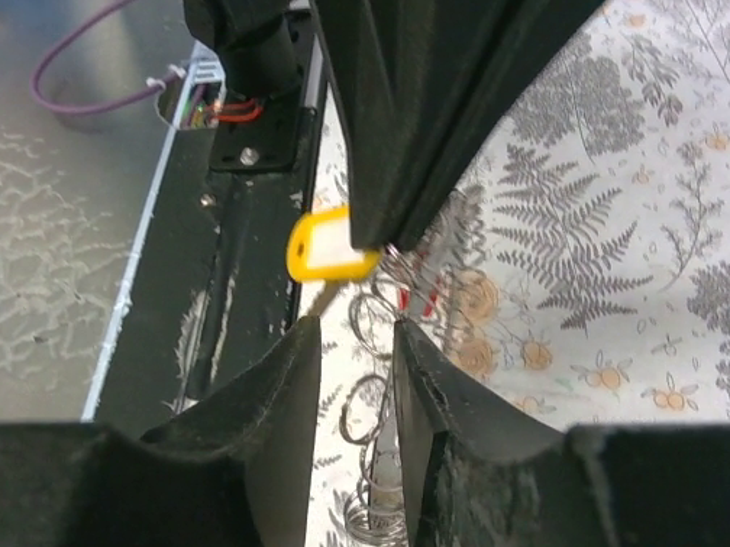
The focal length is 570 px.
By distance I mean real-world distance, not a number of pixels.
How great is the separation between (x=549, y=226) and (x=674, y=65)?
0.636ft

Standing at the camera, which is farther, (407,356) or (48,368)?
(48,368)

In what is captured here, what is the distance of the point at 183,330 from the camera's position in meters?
0.388

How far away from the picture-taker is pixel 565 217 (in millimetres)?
400

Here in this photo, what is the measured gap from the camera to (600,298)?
1.204 feet

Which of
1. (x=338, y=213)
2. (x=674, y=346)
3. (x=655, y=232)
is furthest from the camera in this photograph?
(x=655, y=232)

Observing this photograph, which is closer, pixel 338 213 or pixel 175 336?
pixel 338 213

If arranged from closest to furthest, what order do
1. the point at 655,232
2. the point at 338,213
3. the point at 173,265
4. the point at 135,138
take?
the point at 338,213 → the point at 655,232 → the point at 173,265 → the point at 135,138

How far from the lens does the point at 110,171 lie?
0.474m

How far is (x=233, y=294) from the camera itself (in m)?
0.402

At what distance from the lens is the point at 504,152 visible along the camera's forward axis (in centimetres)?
43.6

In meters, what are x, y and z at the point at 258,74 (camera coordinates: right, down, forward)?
(-0.087, -0.162, 0.456)

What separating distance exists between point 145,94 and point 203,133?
0.266 ft

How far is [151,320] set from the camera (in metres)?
0.395

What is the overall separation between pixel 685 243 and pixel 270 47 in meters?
0.335

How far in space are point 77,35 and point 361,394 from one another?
19.30 inches

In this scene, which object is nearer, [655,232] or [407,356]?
[407,356]

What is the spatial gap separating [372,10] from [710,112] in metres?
0.406

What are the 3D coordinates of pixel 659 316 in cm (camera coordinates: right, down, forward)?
(18.5, 2.7, 35.6)

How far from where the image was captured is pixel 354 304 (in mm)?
387

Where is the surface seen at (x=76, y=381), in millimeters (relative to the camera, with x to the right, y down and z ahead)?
(-195, 73, 380)

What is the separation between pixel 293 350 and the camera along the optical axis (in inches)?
4.58

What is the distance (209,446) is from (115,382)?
344mm
